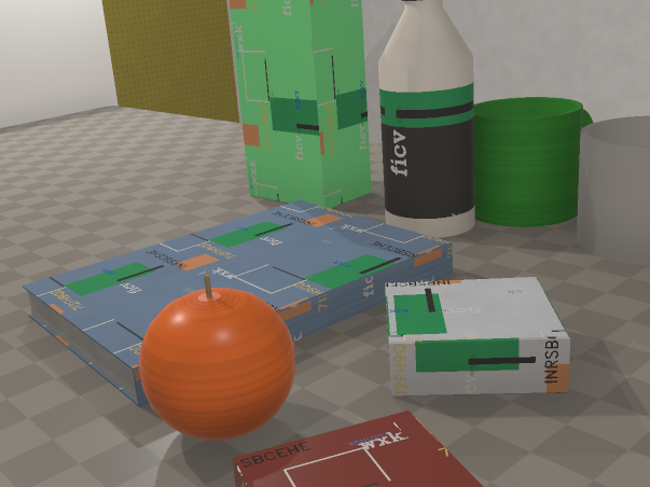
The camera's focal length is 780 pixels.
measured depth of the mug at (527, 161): 57.0 cm
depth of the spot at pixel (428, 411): 36.3 cm
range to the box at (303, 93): 63.4 cm
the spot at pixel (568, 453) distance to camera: 32.8 cm
